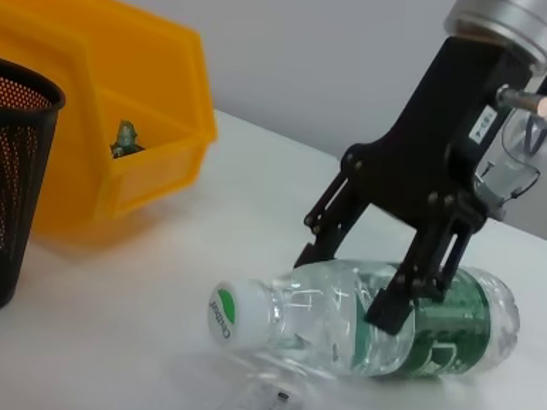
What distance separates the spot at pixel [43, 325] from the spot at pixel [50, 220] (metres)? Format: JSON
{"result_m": 0.095}

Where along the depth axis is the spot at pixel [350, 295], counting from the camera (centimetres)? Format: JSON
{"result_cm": 43.5}

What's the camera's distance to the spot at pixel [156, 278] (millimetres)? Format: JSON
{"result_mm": 496}

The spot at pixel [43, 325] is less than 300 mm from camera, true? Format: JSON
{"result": false}

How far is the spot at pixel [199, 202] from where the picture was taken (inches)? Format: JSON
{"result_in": 25.0}

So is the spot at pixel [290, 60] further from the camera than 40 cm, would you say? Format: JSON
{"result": true}

